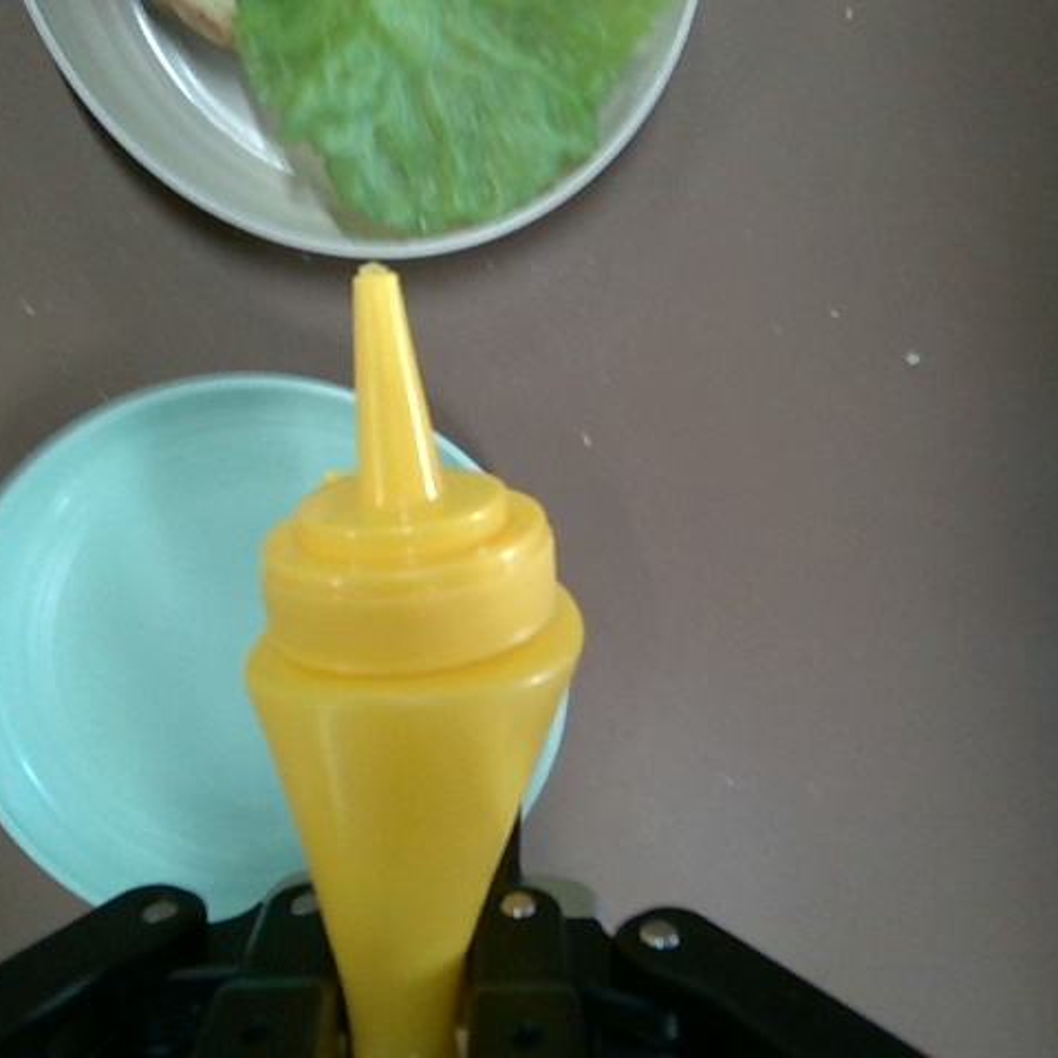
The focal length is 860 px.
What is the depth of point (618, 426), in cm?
30.5
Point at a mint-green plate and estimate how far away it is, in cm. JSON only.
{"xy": [104, 618], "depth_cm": 28.7}
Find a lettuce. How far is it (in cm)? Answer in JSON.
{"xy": [441, 111], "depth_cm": 24.9}
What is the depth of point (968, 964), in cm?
37.2
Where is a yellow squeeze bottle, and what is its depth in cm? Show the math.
Location: (413, 660)
Edges: (265, 629), (551, 718)
Span in pixels = sqrt((551 - 265)**2 + (718 - 629)**2) = 300 px
Real span ~ 3.6 cm
Distance from the camera = focal length * real span / span in pixels = 860 * 3.6 / 300 = 10.3 cm
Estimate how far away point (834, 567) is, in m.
0.326
